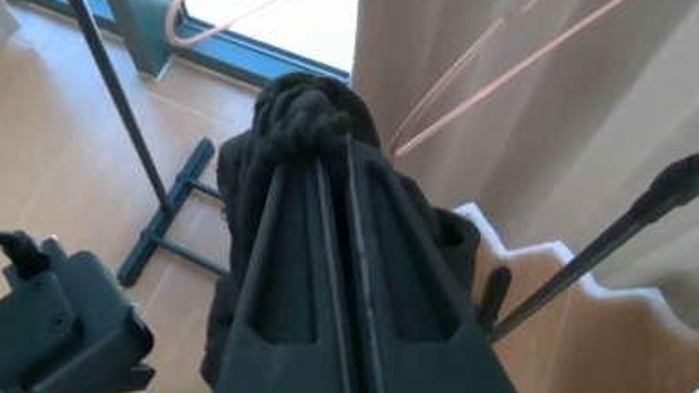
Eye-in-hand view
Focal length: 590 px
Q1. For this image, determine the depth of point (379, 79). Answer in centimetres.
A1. 99.9 cm

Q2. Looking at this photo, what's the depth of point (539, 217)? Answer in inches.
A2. 45.9 in

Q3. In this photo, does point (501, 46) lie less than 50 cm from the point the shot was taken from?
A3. No

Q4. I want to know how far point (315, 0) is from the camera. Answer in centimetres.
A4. 129.6 cm

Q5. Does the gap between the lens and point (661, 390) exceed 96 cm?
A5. Yes

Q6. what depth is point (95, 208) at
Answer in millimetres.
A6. 1391 mm

